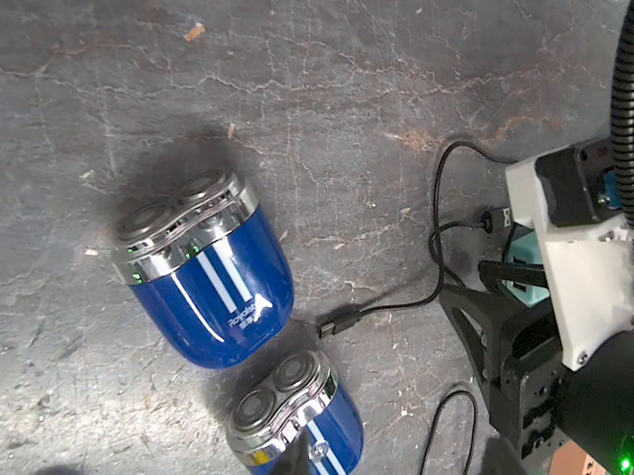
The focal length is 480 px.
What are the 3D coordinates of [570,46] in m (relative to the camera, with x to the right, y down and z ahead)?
(0.186, -0.132, 0.319)

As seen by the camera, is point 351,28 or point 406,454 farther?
point 406,454

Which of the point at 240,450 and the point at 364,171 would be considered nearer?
the point at 240,450

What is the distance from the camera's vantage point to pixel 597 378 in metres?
0.20

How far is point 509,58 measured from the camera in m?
0.29

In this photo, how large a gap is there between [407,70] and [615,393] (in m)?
0.18

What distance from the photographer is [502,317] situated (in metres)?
0.25

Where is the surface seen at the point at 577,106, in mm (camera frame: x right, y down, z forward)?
(201, -95, 339)

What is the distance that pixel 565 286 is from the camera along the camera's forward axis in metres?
0.20

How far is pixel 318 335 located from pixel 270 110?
0.369 feet

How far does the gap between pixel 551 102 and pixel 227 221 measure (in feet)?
0.84

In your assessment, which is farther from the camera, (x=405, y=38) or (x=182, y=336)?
(x=405, y=38)

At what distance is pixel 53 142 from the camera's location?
0.18 meters

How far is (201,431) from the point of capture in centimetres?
24.1

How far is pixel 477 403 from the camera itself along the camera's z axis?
0.35 metres

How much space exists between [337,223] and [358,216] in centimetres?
1.4

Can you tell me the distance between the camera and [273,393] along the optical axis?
231 mm

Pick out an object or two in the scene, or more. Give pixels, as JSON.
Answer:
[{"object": "small cable plug", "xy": [339, 321]}]
